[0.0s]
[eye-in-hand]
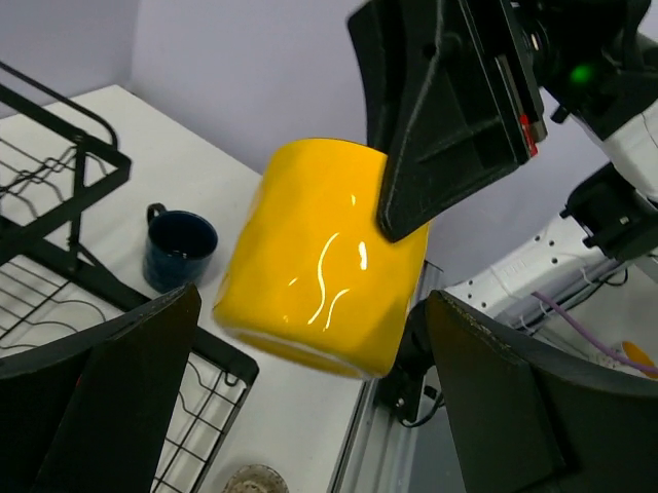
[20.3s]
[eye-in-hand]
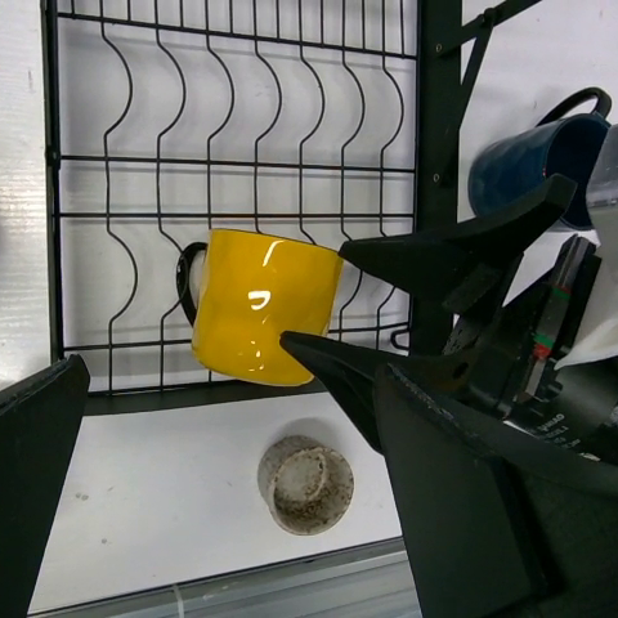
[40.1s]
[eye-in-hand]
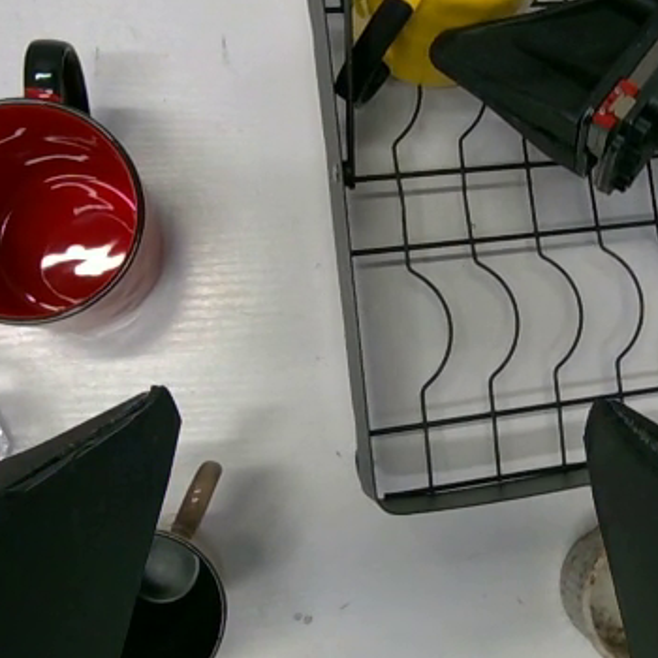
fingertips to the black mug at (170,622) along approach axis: 2.1 cm
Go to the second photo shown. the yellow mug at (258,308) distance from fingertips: 13.4 cm
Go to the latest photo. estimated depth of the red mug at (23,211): 35.5 cm
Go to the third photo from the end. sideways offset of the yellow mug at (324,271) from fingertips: Right by 0.5 cm
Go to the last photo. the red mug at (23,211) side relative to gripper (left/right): Left
